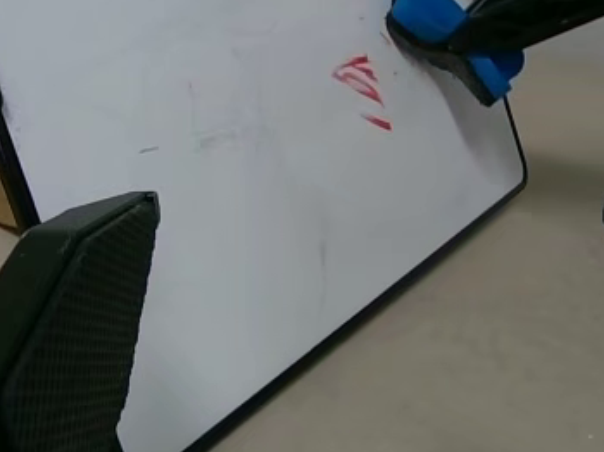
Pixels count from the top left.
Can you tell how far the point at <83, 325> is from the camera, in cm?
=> 7.6 cm
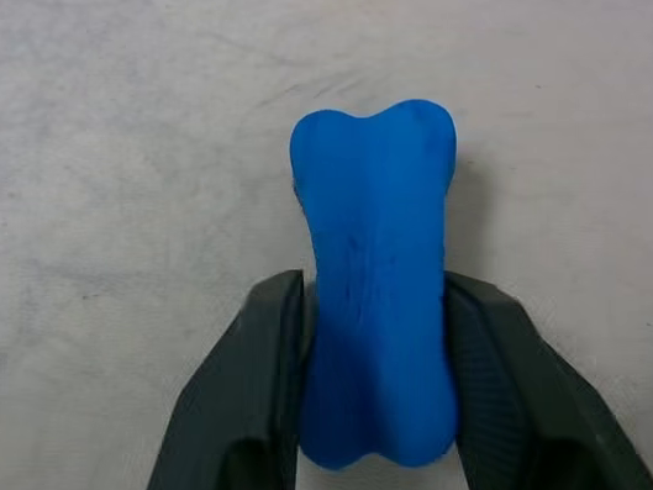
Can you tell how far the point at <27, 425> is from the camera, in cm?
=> 10.1 cm
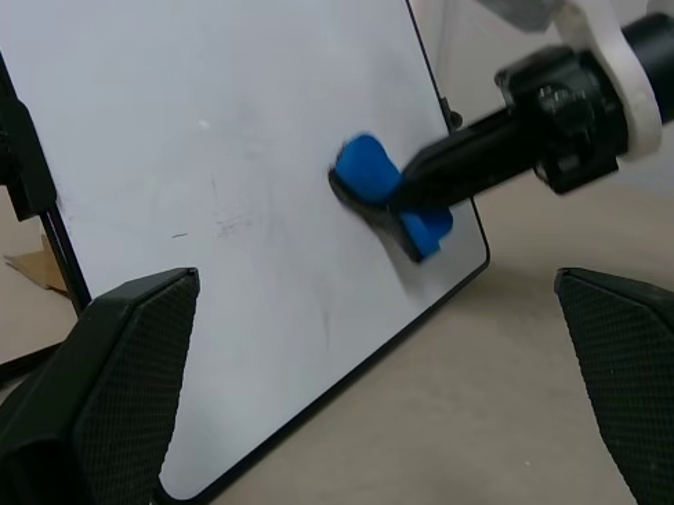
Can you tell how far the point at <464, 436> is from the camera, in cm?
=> 21.6 cm
